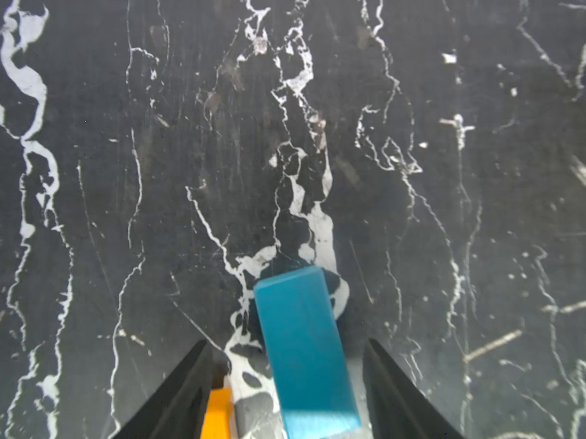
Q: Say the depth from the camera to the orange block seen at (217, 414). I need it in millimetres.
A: roughly 101 mm
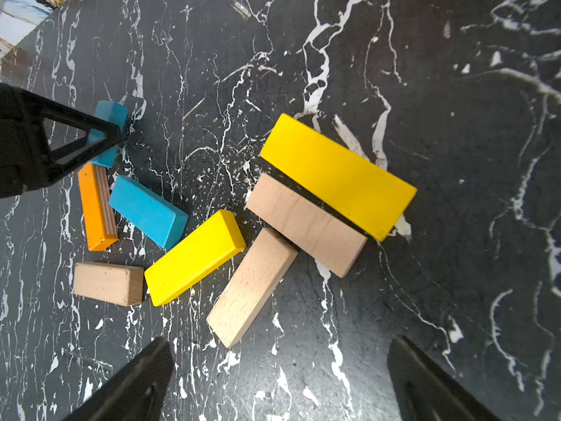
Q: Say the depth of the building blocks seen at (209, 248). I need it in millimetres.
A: roughly 170 mm
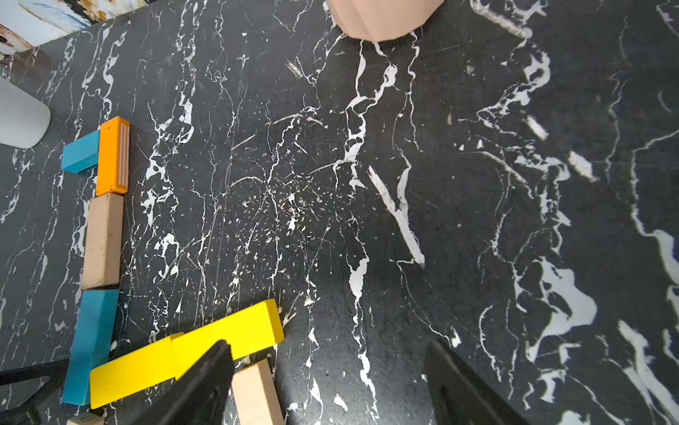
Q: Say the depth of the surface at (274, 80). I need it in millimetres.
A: roughly 244 mm
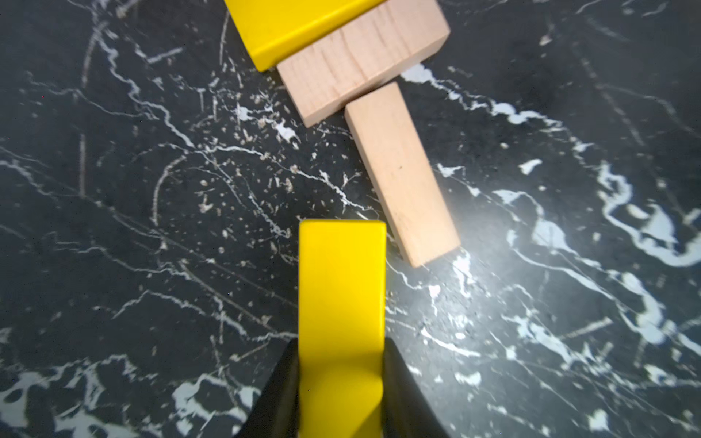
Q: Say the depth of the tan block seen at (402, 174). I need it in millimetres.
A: roughly 110 mm
